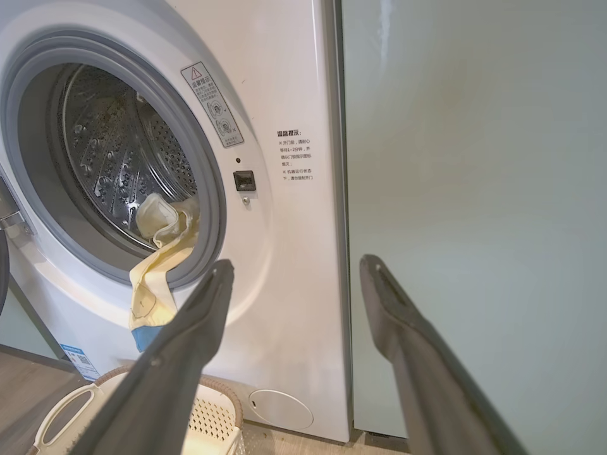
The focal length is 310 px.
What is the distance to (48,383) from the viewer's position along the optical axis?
0.703 m

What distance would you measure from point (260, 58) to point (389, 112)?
115mm

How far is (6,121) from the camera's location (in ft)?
1.252

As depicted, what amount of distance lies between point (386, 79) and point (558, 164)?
149mm

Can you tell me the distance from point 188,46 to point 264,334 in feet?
1.153

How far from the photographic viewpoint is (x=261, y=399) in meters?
0.507

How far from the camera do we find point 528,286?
293 millimetres

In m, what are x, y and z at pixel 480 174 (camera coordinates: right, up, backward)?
(0.147, 0.044, -0.254)

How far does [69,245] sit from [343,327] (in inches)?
17.37

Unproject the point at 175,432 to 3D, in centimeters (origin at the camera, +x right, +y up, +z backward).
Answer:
(-2.6, -4.2, -6.2)

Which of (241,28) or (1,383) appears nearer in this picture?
(241,28)

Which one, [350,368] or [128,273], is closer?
[350,368]

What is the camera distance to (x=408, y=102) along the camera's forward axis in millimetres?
241

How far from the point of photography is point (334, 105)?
261 mm

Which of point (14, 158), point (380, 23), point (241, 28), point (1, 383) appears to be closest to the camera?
point (380, 23)

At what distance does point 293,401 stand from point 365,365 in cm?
16.1

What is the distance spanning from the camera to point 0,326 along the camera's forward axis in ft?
2.163

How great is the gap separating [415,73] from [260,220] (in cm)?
21.3

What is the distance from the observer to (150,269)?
1.528ft

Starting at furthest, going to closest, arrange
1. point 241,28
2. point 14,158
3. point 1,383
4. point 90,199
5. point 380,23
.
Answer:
point 1,383
point 90,199
point 14,158
point 241,28
point 380,23

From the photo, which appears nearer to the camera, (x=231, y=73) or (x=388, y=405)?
(x=231, y=73)

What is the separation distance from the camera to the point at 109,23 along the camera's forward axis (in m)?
0.285

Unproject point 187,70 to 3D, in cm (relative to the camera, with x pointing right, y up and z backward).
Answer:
(-11.1, 15.0, -29.1)
